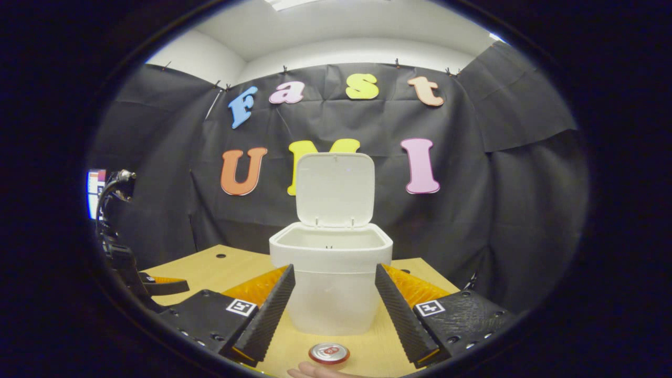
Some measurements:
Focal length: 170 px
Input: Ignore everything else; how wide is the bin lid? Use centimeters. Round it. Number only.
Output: 19
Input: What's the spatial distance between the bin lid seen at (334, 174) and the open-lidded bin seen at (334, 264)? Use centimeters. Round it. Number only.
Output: 24
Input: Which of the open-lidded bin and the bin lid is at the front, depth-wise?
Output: open-lidded bin
